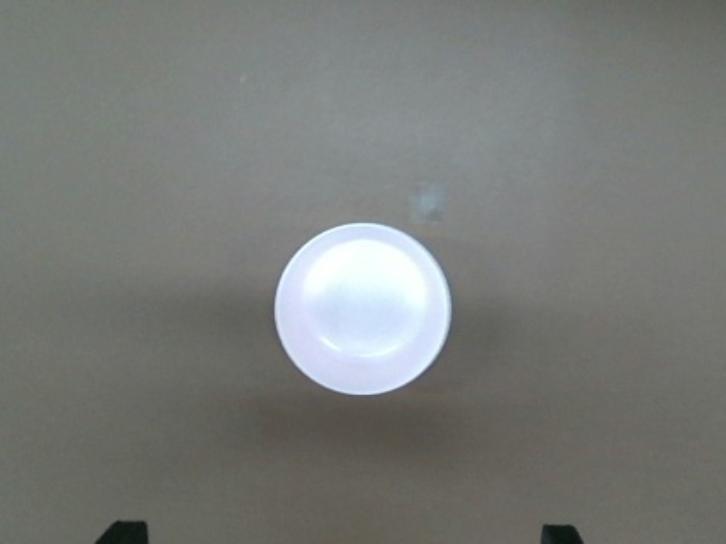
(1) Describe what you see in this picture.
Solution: A round, pale bowl or cup sits on a plain brownish-grey surface, seen from above, with two dark gripper tips at the bottom edge.
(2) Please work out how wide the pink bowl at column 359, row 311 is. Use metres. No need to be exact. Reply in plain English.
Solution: About 0.13m.
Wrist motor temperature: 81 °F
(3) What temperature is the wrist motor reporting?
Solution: The wrist motor is reporting 81 °F.
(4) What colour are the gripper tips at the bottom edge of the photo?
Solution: Black
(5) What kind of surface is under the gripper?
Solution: A plain brownish-grey surface
